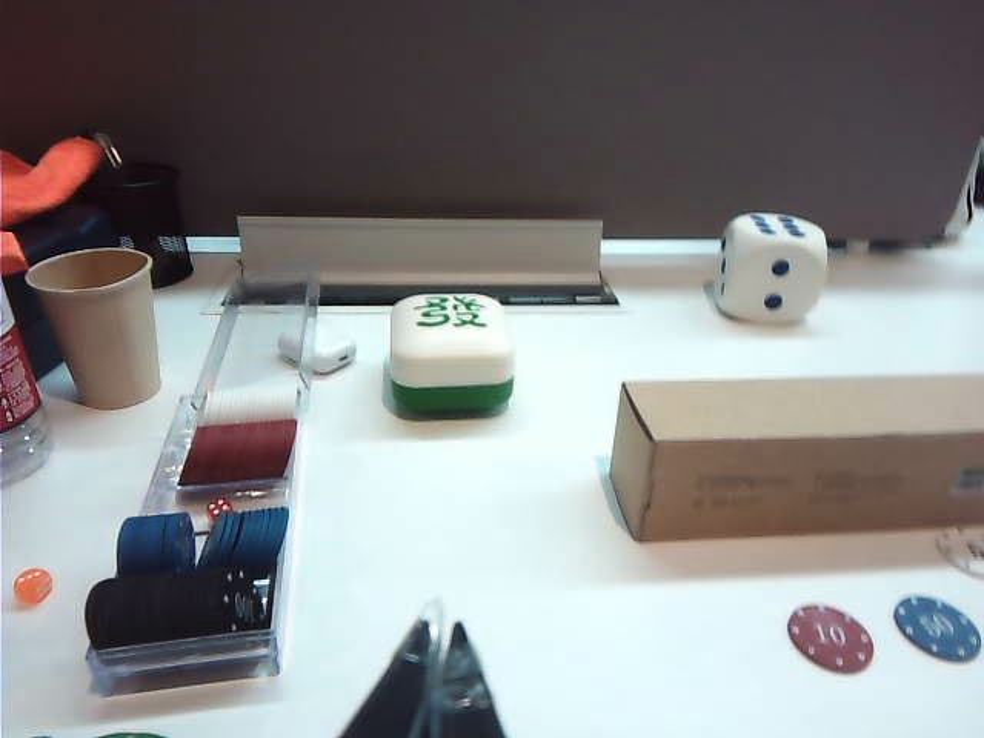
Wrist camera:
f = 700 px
TCP to the box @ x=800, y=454 along tool axis = 24.4 centimeters.
the box left or right of hand = Right.
the paper cup offset from fingertips along pointing direction = 33.9 centimeters.
left or right from the jaws to the paper cup = Left.
